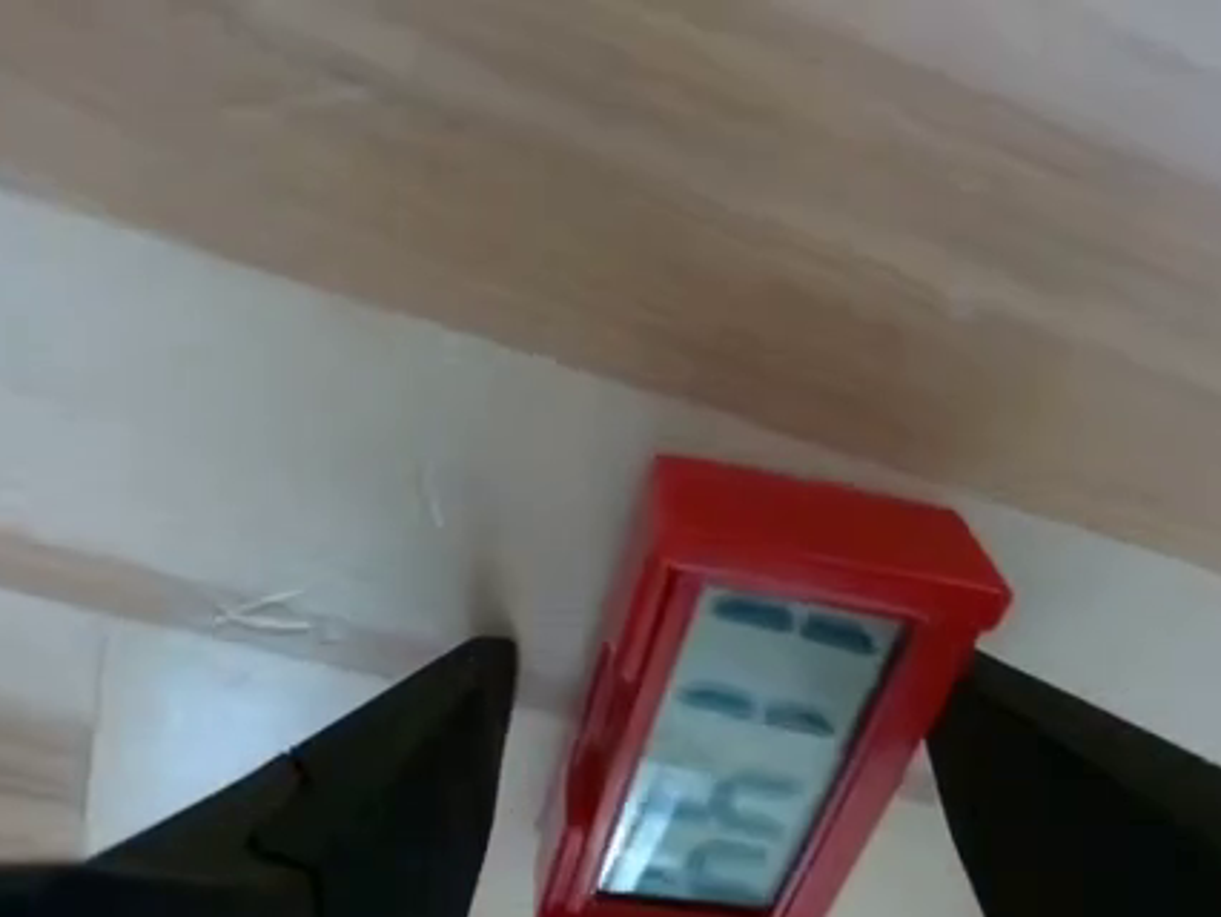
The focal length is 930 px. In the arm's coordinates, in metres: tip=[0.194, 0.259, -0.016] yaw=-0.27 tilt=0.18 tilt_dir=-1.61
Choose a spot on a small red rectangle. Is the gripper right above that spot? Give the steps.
Small red rectangle: at (766, 714)
Spot straight below the gripper: (715, 677)
Error right in the image ≈ 0.002 m
Error up in the image ≈ 0.011 m (as if seen from straight overhead; perspective puts the point's pixel below the landing spot)
Image right, in the arm's axes = (cos(yaw), sin(yaw)) = (cos(-0.27), sin(-0.27)) = (0.964, -0.267)
Image up, in the arm's axes = (-sin(yaw), cos(yaw)) = (0.267, 0.964)
Move = error right × image right + error up × image up = 0.002 × (0.964, -0.267) + 0.011 × (0.267, 0.964) = (0.005, 0.010) m
Target = tip + move = (0.194, 0.259) + (0.005, 0.010) = (0.199, 0.269) m
Distance to move = √(0.005² + 0.010²) = 0.011 m
Lined up (within 0.02 m)? 0.011 < 0.02, so yes
